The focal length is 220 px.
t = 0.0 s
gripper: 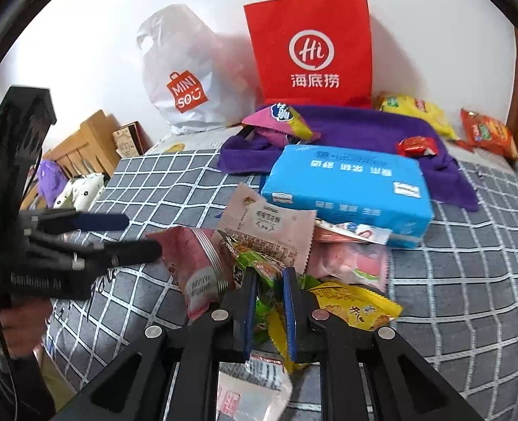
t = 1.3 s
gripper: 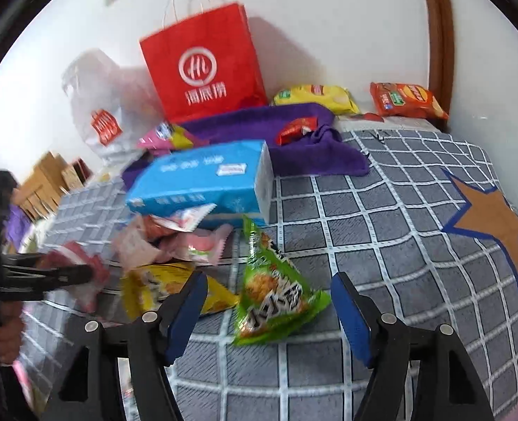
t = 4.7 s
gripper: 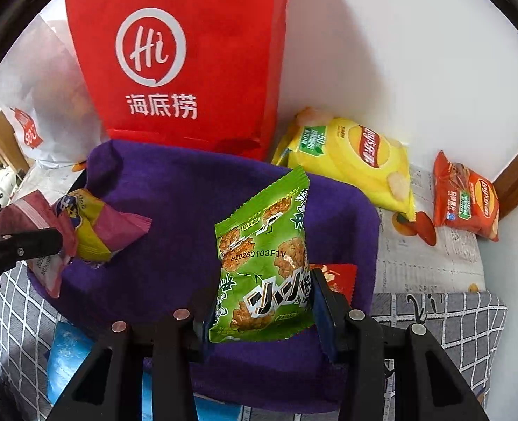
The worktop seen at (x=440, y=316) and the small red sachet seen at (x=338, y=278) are 6 in apart.
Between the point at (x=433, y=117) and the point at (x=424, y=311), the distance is 10 in.
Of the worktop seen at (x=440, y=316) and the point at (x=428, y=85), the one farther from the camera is the point at (x=428, y=85).
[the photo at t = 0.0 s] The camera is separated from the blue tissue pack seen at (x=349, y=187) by 7 in.
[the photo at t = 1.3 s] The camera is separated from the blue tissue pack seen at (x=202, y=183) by 8 in.
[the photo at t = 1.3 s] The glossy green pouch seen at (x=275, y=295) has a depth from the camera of 5 in.
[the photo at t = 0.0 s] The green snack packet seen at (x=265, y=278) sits 4 in from the camera.
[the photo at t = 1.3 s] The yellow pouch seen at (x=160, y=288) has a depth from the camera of 5 in.
